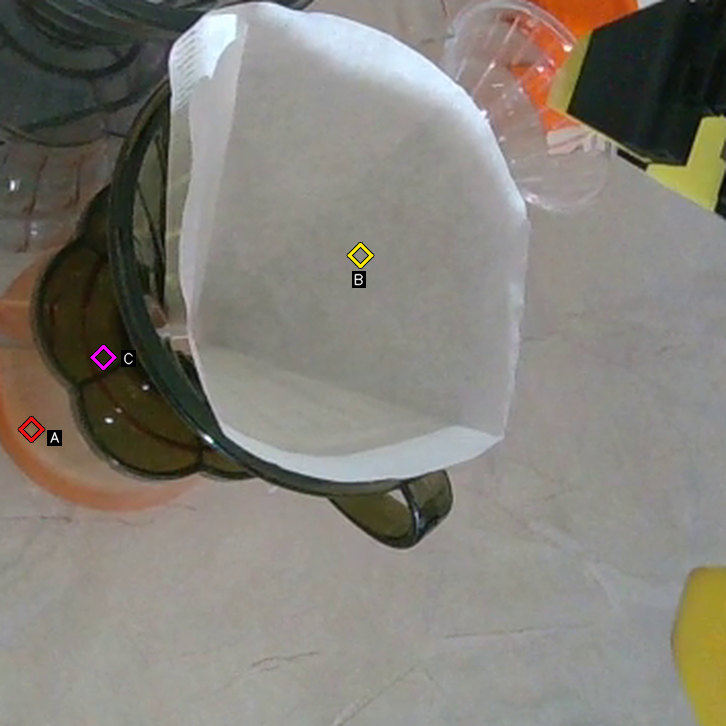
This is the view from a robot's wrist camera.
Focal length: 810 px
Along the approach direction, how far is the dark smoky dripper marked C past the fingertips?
129 millimeters

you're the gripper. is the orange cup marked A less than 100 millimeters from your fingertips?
no

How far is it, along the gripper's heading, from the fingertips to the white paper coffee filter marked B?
132 millimeters

